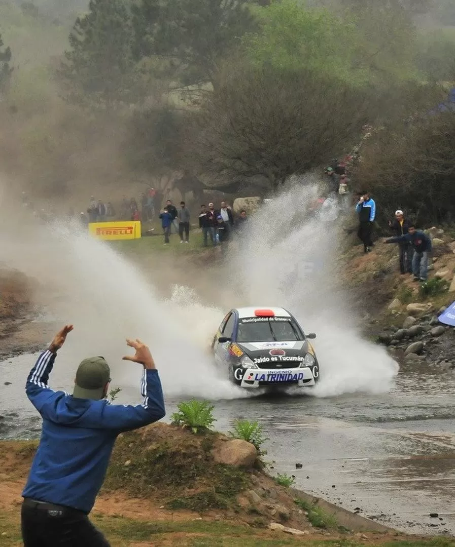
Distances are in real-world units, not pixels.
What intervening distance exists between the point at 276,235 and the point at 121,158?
1655 inches

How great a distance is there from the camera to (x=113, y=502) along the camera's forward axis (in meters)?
10.7

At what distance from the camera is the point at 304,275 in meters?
36.1

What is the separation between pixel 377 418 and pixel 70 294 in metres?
24.6

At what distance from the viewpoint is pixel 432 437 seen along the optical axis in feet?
50.5

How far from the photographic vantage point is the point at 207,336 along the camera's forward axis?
24688mm

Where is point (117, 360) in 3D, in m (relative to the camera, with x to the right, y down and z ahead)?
(-2.81, 2.22, 24.81)

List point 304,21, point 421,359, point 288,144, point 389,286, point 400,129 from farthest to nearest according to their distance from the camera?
point 304,21, point 288,144, point 400,129, point 389,286, point 421,359

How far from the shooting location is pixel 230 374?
65.3 ft

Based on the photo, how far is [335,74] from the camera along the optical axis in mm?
67250

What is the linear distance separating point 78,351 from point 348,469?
50.5 ft

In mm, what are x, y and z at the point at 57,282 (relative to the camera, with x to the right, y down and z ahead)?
(-7498, 413, 42781)

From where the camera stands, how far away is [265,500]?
10.7 meters

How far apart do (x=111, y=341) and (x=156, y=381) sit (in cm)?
2264

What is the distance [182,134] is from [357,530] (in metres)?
56.9

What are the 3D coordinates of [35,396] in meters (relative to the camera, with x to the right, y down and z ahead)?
(-1.22, 0.78, 6.20)

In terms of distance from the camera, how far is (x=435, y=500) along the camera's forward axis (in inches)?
451

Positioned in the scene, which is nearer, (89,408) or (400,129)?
(89,408)

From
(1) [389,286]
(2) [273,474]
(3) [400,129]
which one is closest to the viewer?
(2) [273,474]

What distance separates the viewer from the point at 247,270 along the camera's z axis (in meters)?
40.2

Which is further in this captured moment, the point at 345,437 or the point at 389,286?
the point at 389,286

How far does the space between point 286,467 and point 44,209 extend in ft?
217

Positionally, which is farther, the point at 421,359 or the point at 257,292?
the point at 257,292
